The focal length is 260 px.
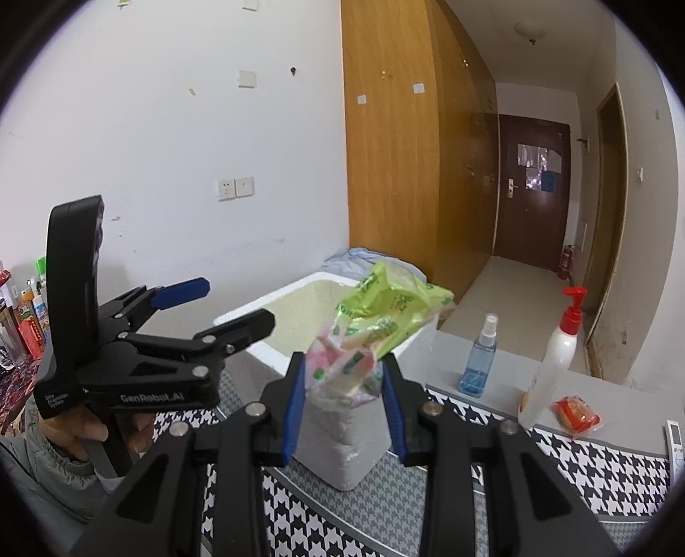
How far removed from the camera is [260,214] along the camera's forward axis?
1138 millimetres

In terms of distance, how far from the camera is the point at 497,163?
272.7 centimetres

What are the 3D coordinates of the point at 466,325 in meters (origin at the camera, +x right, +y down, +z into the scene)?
(0.940, 0.262, 1.824)

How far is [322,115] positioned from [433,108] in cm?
60.5

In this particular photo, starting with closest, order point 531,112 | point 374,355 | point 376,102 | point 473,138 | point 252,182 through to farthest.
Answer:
point 374,355 → point 252,182 → point 376,102 → point 473,138 → point 531,112

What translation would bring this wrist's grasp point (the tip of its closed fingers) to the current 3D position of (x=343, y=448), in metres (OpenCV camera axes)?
(0.000, 0.083, 0.045)

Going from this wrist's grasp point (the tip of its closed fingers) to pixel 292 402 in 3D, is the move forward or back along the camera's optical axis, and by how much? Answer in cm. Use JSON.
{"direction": "back", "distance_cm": 4.6}

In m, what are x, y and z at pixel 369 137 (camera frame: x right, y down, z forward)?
(0.153, -0.876, 1.312)

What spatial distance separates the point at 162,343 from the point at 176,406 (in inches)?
1.41

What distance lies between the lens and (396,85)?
1.071 meters

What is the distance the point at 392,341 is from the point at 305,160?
1341 millimetres

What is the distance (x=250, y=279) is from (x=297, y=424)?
1.188 m

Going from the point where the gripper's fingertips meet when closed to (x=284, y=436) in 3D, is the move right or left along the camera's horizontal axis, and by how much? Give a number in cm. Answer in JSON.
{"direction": "left", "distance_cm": 1.9}

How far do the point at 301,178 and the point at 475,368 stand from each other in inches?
48.32

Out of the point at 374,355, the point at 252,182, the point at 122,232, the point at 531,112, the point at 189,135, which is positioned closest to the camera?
the point at 374,355

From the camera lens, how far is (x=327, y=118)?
4.091ft

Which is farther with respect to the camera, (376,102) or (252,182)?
(376,102)

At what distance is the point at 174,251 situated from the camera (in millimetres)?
869

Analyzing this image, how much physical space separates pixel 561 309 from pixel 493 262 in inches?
51.84

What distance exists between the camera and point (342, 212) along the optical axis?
156.8 cm

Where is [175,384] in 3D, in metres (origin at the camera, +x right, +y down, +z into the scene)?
(-0.071, 0.040, 0.090)

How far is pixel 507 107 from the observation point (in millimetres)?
2340

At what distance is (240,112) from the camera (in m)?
0.881

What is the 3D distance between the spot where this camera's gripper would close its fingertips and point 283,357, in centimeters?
8.5

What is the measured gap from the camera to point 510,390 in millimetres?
330

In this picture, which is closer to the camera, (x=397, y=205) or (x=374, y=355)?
(x=374, y=355)
